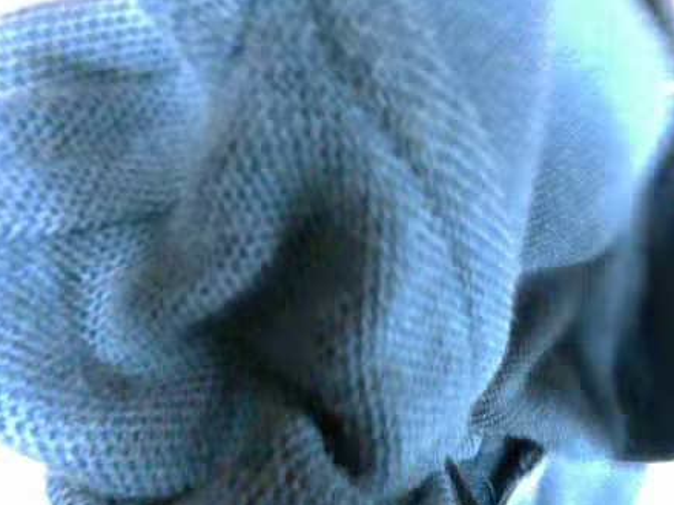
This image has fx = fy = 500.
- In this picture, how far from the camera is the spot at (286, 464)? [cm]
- 5.6 cm
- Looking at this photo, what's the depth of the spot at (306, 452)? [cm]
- 5.7 cm
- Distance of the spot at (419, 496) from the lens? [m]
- 0.060 m
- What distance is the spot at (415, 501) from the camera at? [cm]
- 5.9 cm
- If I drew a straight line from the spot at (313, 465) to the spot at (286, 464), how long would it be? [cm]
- 0.3 cm
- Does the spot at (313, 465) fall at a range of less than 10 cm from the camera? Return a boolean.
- true
